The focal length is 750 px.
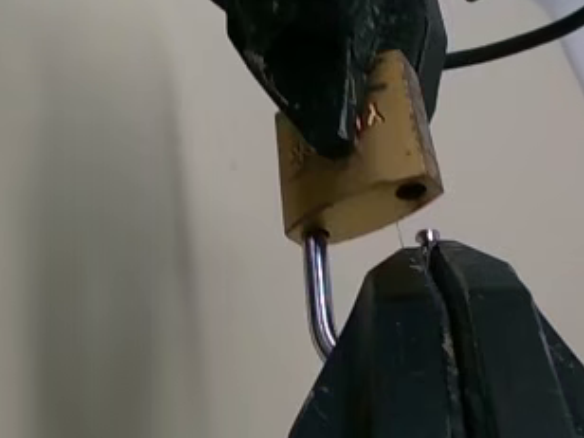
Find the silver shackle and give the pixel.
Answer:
(319, 296)

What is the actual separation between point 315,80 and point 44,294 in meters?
0.138

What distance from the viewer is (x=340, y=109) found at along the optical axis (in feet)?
0.349

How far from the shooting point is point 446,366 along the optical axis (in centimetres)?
6.9

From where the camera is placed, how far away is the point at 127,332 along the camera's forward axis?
0.230 meters

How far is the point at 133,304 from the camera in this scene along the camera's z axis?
0.237m

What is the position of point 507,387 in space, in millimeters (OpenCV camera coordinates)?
(19, 15, 65)

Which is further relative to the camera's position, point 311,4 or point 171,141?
point 171,141

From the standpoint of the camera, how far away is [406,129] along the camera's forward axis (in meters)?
0.110

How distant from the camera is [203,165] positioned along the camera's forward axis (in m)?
0.292

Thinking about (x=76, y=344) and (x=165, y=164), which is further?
(x=165, y=164)

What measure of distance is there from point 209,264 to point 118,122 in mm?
61

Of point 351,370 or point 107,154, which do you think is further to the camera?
point 107,154

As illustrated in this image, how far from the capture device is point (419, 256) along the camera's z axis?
89mm

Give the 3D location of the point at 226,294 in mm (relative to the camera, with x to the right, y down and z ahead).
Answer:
(-22, 26, 265)

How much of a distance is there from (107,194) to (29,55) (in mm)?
57

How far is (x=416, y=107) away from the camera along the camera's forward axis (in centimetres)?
11.3

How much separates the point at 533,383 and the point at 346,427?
17 mm
